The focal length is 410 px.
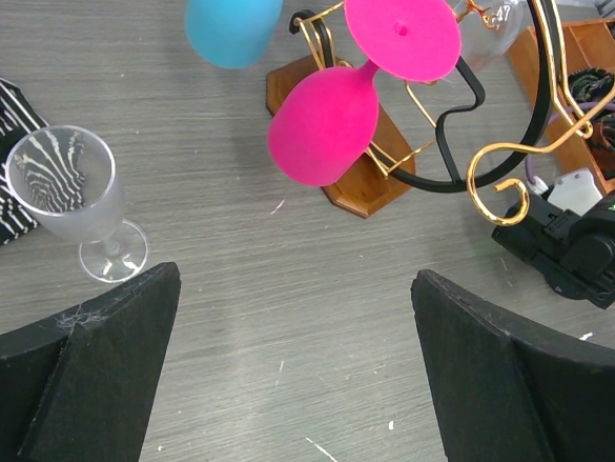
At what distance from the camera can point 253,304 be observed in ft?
1.438

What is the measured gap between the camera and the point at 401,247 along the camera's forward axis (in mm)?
509

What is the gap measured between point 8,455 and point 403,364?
449 mm

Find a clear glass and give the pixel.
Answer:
(64, 181)

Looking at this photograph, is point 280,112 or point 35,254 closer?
point 280,112

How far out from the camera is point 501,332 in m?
0.088

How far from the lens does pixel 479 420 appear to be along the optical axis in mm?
95

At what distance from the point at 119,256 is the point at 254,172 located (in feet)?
0.565

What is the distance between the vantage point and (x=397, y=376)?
46.5 cm

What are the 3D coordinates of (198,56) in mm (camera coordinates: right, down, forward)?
(-133, -212, 493)

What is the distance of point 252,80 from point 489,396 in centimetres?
48.4

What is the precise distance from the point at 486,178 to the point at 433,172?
0.179 meters

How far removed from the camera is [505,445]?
84 mm

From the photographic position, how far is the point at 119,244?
1.351 ft

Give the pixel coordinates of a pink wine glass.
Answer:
(327,125)

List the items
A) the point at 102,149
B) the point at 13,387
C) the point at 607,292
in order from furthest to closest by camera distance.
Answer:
1. the point at 607,292
2. the point at 102,149
3. the point at 13,387

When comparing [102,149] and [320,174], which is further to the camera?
[320,174]

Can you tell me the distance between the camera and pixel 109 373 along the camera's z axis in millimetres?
95

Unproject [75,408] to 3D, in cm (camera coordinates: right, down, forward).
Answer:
(-4.6, 3.5, 8.0)
